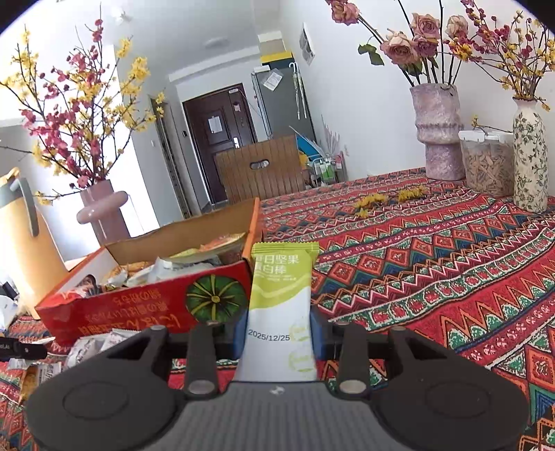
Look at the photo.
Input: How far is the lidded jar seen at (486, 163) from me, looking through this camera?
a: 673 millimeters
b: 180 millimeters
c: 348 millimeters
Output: c
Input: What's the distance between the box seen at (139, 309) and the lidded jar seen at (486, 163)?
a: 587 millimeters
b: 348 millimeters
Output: a
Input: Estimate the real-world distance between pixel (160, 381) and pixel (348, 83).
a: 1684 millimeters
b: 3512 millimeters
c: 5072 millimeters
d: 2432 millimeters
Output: a
